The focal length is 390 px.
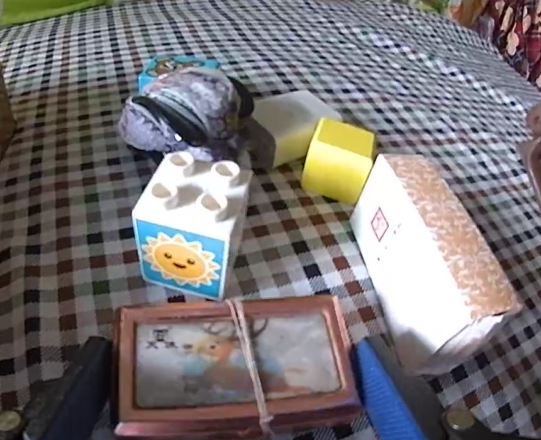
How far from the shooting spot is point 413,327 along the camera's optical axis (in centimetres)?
12.5

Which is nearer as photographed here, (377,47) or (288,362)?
(288,362)

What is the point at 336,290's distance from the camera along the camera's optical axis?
149 millimetres

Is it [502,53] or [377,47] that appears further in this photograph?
[502,53]

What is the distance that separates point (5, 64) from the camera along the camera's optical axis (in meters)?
0.244

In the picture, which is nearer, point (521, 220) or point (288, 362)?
point (288, 362)

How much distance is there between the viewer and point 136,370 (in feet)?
0.317

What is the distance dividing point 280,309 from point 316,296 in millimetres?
13

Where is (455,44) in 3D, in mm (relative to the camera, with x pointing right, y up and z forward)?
(247, 231, 427)

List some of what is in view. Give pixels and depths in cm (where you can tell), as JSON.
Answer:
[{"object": "flat copper-framed picture box", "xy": [233, 365], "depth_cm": 10.2}, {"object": "small blue printed cube", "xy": [158, 68]}, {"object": "checked bedspread", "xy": [370, 63], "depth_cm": 31.9}, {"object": "yellow cube", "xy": [335, 167], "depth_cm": 17.1}, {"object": "white toy brick", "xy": [190, 223], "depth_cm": 11.2}]

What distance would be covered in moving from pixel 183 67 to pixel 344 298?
5.72 inches

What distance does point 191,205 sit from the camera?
115 mm

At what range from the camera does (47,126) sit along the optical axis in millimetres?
193

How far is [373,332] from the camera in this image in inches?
5.42

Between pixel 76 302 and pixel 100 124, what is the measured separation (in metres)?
0.117

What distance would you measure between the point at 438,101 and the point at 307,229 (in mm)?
207

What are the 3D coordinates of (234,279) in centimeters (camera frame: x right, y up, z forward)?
(-1.3, -2.3, 14.5)

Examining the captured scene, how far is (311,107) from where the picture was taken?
0.660 feet
